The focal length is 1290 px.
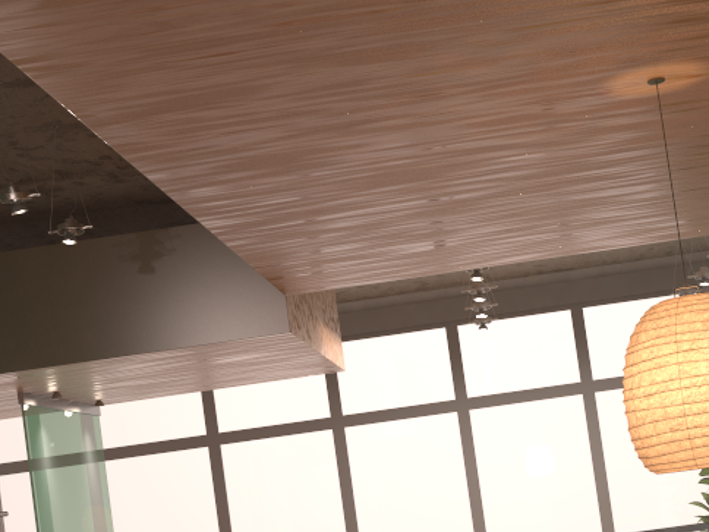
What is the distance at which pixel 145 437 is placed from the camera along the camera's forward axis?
1059 cm

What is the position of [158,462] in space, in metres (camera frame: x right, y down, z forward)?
(-1.59, 1.60, 10.54)

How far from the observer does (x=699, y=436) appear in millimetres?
3110

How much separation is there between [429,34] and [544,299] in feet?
24.9

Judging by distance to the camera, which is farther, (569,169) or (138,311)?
(138,311)

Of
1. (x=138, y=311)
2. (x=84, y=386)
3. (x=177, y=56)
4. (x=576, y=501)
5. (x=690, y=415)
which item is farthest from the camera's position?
(x=576, y=501)

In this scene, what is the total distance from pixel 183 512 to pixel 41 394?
3.40 metres

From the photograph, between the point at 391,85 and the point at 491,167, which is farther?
the point at 491,167

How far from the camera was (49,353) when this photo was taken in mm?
6221

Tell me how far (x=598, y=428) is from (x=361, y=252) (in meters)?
5.40

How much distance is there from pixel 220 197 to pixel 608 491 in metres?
6.74

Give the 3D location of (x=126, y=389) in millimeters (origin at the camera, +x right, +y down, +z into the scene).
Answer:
(-1317, 718, 7587)

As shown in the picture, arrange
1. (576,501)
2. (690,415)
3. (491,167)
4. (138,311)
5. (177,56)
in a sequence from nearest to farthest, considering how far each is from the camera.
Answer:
(177,56) → (690,415) → (491,167) → (138,311) → (576,501)

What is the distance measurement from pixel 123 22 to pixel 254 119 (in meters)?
0.75

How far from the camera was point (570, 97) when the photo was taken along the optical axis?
3522mm

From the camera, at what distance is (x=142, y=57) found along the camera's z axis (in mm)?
2865

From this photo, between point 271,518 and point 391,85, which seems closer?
point 391,85

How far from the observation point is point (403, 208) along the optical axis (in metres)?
4.61

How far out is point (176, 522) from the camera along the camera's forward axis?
10448 millimetres

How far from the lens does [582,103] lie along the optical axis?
3591 mm

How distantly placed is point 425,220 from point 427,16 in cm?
207

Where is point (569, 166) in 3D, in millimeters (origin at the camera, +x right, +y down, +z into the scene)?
(708, -327, 4293)

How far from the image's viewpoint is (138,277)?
245 inches
